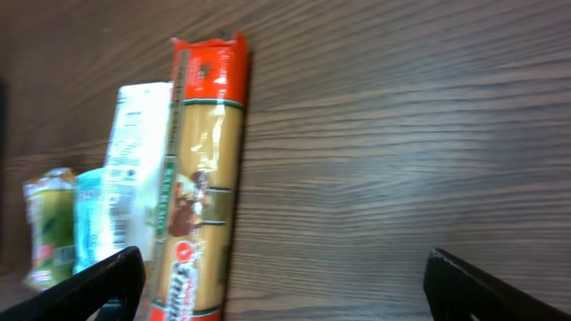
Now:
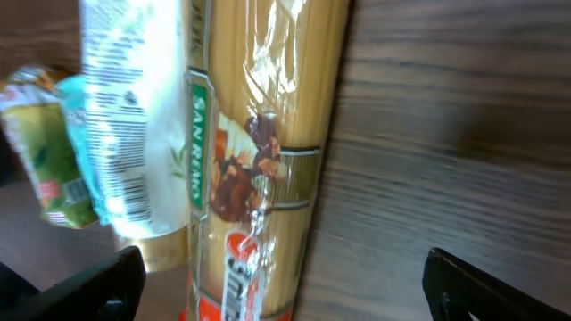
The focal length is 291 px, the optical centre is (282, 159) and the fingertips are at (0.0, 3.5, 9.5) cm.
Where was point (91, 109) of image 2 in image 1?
[106, 178]
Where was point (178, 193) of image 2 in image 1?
[147, 235]
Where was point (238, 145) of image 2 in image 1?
[187, 188]
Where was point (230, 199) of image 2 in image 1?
[179, 220]
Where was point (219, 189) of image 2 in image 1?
[174, 216]
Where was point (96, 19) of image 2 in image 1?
[121, 134]
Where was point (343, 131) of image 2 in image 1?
[244, 185]
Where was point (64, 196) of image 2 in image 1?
[55, 257]
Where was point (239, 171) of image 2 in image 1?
[186, 203]
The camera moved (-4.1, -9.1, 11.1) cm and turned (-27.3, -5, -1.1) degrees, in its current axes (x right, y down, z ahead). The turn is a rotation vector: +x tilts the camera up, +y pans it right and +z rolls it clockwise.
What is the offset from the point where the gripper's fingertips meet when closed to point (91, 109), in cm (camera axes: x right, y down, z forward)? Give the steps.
In image 1: (106, 178)
Lens distortion: small
With the camera's turn undone = (106, 178) rotated by (27.3, 5, 1.1) degrees = (127, 31)
Parallax in y = 31 - 109 = -78 px
Pixels from centre = 31 - 159 = -128 px
Depth = (focal length · move down - pixels from centre · move ahead) / parallax = (291 · (-9.1) - (-128) · 11.1) / (-78) = (-2648.1 - (-1420.8)) / (-78) = -1227.3 / (-78) = 15.7 cm
Right of the camera ≈ -10.4 cm
Down from the camera ≈ -2.8 cm
Offset = (right, down, depth) - fingertips = (-10.4, -2.8, 15.7) - (0.0, 3.5, 9.5) = (-10.4, -6.3, 6.2) cm
Between the fingers? no
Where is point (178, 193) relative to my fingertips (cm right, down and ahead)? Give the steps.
In image 1: (147, 235)
Lens distortion: small
With the camera's turn undone = (147, 235) rotated by (27.3, 5, 1.1) degrees = (178, 91)
Parallax in y = 91 - 193 = -102 px
Pixels from centre = 91 - 159 = -68 px
Depth = (focal length · move down - pixels from centre · move ahead) / parallax = (291 · (-9.1) - (-68) · 11.1) / (-102) = (-2648.1 - (-754.8)) / (-102) = -1893.3 / (-102) = 18.6 cm
Right of the camera = (x - centre x) · depth / focal length = (178 - 282) · 18.6 / 291 = -6.6 cm
Down from the camera = (y - centre y) · depth / focal length = (193 - 159) · 18.6 / 291 = 2.2 cm
Offset = (right, down, depth) - fingertips = (-6.6, 2.2, 18.6) - (0.0, 3.5, 9.5) = (-6.6, -1.3, 9.1) cm
Between the fingers? no
